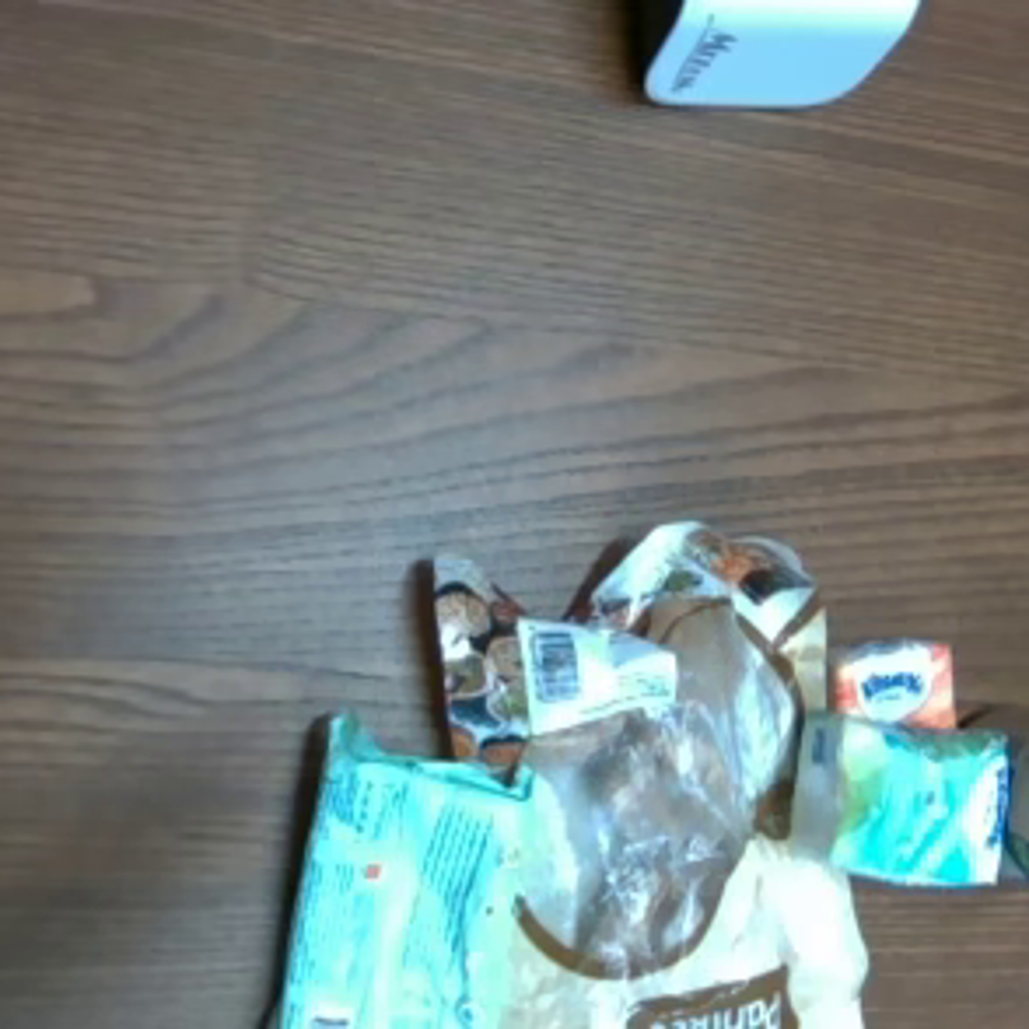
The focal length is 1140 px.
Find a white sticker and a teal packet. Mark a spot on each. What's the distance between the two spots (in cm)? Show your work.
White sticker: pixel (600, 670), depth: about 36.3 cm
Teal packet: pixel (397, 967), depth: about 36.3 cm
Gap across the image: about 11.5 cm
Depth gap = 36.3 - 36.3 = 0.0 cm
Distance = sqrt(gap across the image^2 + depth gap^2) = sqrt(11.5^2 + 0.0^2) = 11.5 cm
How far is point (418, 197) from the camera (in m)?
0.39
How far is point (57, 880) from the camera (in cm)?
35.7
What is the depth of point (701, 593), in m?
0.38
